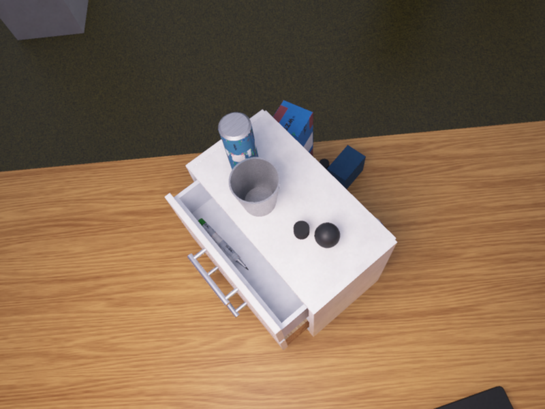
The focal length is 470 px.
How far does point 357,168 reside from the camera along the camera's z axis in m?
1.062

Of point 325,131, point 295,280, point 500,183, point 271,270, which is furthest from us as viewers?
point 325,131

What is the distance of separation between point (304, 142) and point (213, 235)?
27.6 cm

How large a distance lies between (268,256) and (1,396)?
0.664 m

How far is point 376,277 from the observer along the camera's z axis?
0.951m

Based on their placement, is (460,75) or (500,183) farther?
(460,75)

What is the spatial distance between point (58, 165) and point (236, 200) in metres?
1.704

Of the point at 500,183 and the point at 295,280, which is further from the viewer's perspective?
the point at 500,183

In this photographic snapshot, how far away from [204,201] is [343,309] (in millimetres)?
361

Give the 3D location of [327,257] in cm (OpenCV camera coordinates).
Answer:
(9.1, 8.8, 77.5)

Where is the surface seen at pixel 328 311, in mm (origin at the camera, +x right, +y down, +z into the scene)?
(98, 189, 826)

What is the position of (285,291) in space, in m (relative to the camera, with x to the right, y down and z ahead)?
(0.025, 0.163, 0.876)

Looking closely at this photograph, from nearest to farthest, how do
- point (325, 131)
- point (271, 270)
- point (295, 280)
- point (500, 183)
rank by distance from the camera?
point (295, 280) → point (271, 270) → point (500, 183) → point (325, 131)

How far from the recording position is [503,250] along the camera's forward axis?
101.0 cm

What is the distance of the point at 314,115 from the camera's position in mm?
2229

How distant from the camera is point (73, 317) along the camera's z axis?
1026mm

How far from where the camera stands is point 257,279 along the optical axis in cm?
89.0

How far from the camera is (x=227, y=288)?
3.361 feet

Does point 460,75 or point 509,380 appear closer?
point 509,380

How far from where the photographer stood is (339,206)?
81.0 cm

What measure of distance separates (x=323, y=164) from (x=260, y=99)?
127.3 cm

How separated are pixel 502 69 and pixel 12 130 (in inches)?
95.42

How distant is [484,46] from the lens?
2313mm
